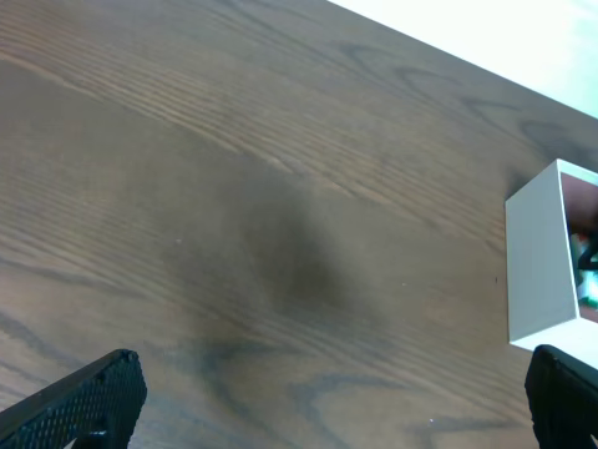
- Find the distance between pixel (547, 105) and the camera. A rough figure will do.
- The z-distance from the camera to pixel (547, 105) is 0.62 m.
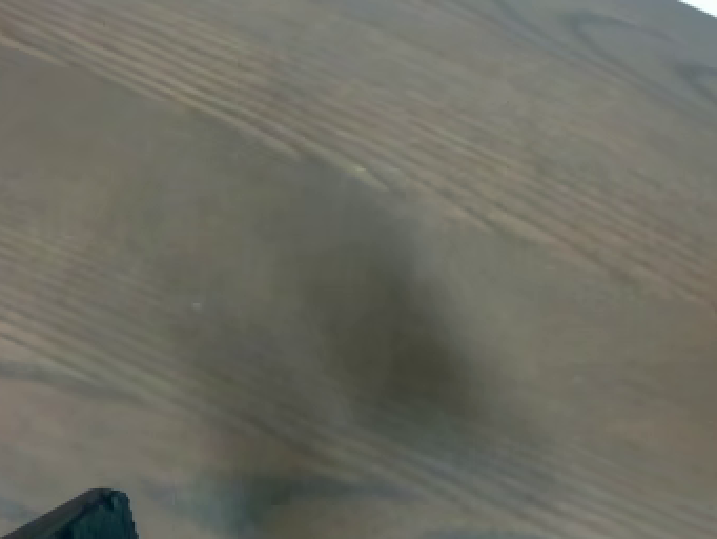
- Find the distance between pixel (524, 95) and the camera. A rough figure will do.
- The z-distance from the camera to pixel (524, 95) is 0.51 m.
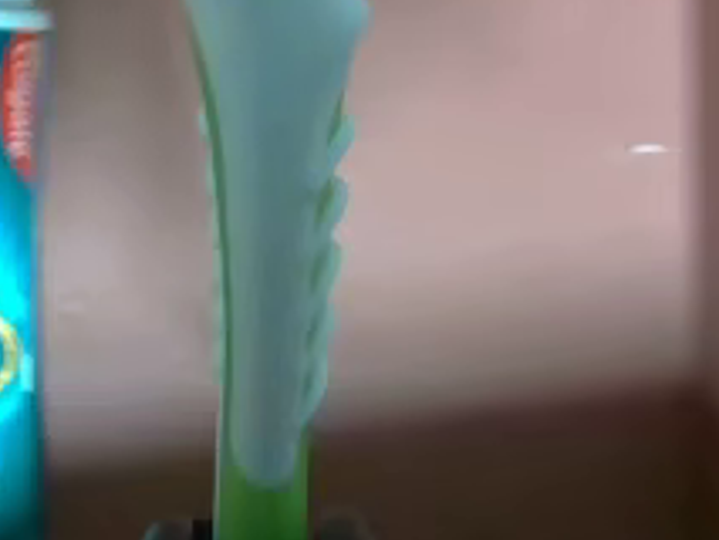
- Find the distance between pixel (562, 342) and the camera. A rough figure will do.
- The z-distance from the camera to pixel (562, 342) is 0.24 m.
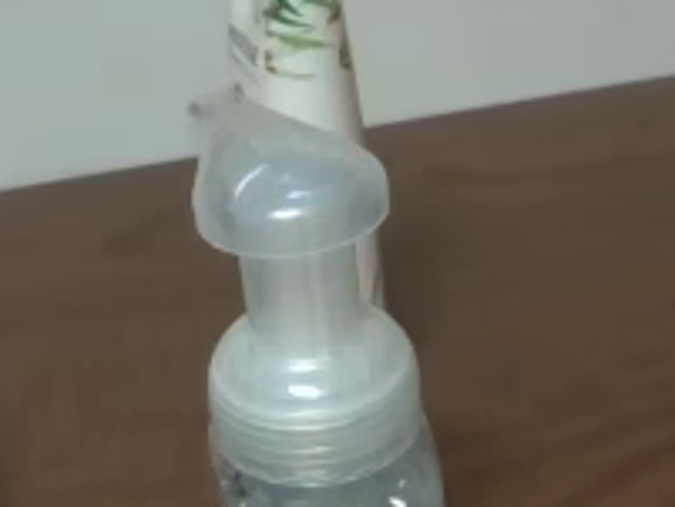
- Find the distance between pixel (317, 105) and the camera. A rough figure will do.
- The z-distance from the camera to pixel (317, 105) is 0.31 m.
